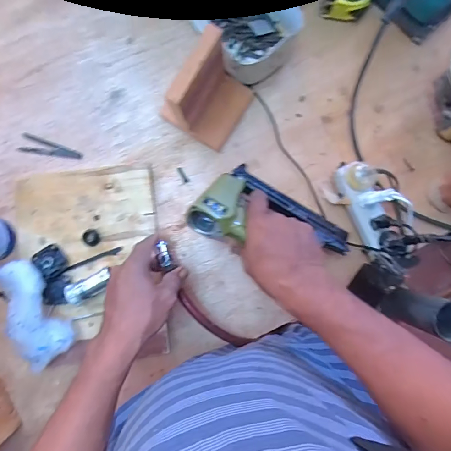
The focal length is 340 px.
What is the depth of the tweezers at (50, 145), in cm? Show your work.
Edges: (22, 136), (82, 154)
Real span across the line of sight ≈ 9.5 cm
Apparent span = √((82 − 22)² + (154 − 136)²) = 63 px
Depth = focal length × real span / apparent span = 340 × 9.5 / 63 = 51.3 cm
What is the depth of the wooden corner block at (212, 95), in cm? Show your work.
Edges: (221, 30), (166, 120)
Real span across the line of sight ≈ 14.0 cm
Apparent span = √((221 − 166)² + (120 − 30)²) = 105 px
Depth = focal length × real span / apparent span = 340 × 14.0 / 105 = 45.3 cm
